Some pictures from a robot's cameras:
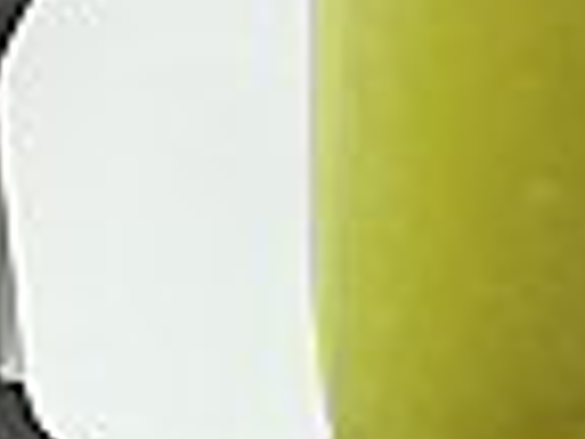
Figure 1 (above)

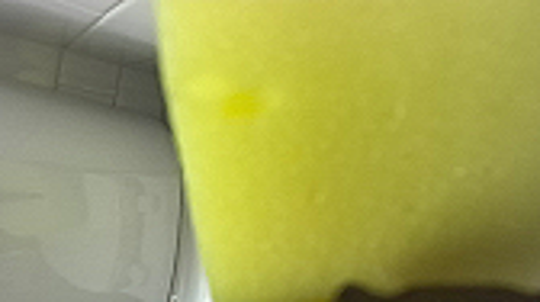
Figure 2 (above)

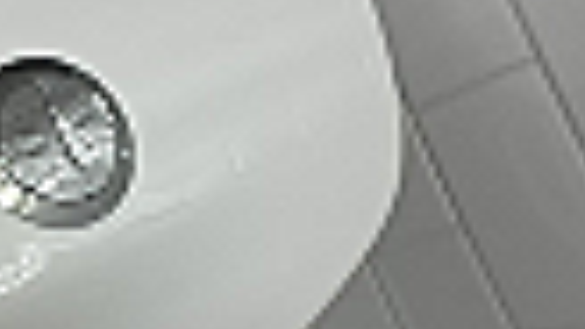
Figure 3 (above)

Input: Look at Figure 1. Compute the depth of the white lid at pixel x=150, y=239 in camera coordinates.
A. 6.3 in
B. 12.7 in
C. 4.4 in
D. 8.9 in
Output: B
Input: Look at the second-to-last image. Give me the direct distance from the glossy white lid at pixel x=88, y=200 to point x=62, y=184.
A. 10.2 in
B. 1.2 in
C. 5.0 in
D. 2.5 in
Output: B
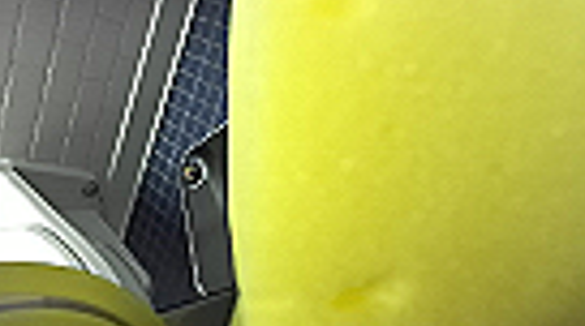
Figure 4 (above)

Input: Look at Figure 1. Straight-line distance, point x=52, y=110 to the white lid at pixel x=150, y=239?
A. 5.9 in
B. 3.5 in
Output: B
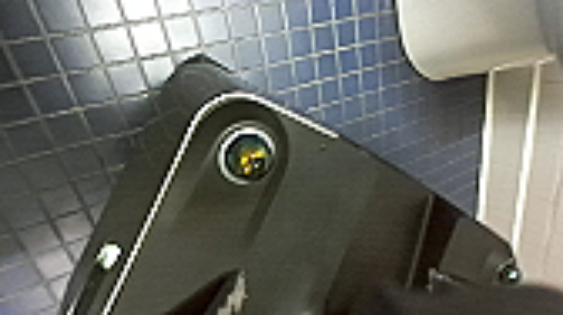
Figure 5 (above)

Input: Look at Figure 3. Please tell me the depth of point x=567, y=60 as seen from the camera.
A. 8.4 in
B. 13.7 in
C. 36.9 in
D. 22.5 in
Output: B
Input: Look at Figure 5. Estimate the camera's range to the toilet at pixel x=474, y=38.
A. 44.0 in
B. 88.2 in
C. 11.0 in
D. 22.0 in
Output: D
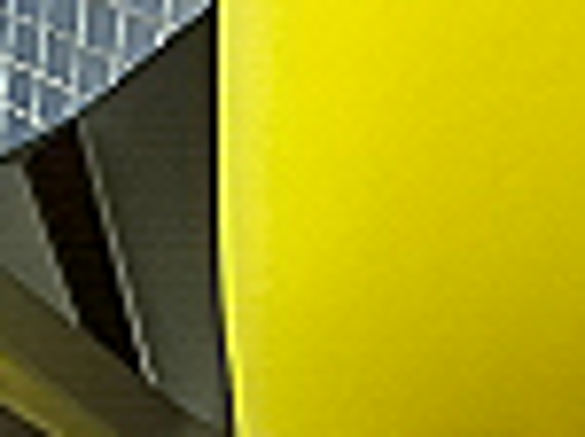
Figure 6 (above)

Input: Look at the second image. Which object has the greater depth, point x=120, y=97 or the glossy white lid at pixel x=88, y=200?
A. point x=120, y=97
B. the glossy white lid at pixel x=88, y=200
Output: A
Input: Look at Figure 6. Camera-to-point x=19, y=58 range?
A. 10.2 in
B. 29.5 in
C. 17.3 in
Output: B
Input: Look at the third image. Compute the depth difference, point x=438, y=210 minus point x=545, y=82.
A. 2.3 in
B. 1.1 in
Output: A
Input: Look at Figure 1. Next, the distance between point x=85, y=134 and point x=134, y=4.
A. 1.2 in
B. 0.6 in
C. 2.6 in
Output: C
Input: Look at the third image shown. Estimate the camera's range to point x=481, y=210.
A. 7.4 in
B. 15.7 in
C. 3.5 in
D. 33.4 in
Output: B
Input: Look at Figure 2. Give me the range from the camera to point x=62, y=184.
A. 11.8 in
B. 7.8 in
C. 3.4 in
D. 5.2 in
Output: A
